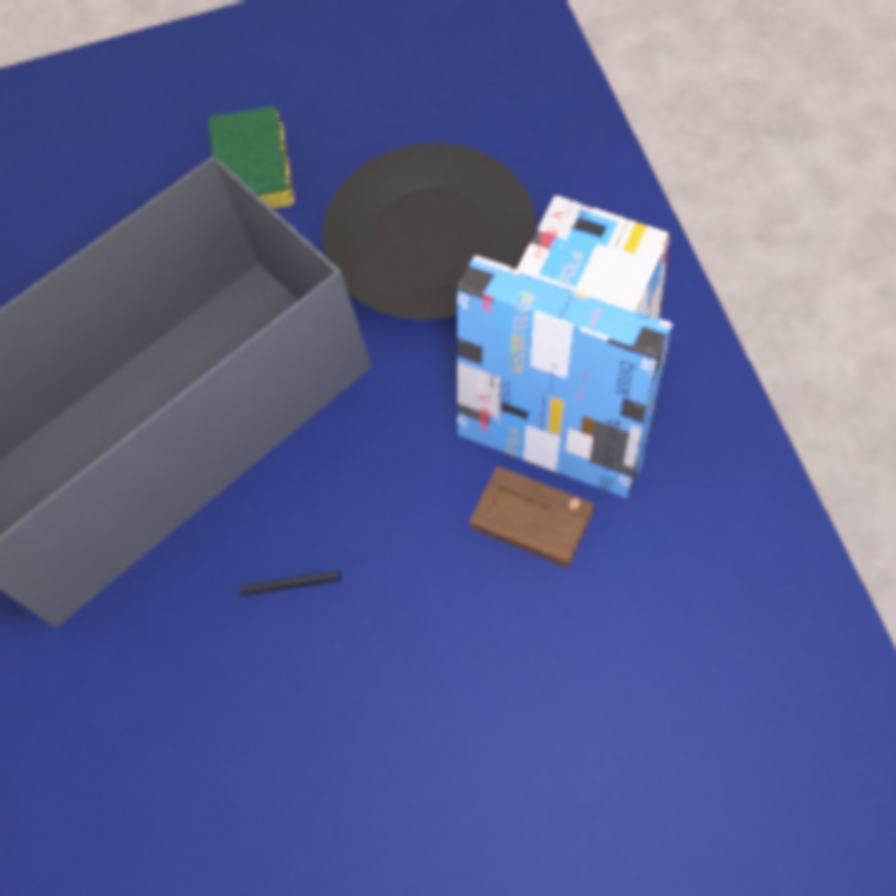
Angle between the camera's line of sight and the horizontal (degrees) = 64°
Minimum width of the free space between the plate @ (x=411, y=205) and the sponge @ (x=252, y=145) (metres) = 0.04 meters
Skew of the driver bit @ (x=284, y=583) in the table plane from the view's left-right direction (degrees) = 7°
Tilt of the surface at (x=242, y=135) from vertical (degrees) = 90°
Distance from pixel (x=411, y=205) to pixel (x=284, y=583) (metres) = 0.38 meters
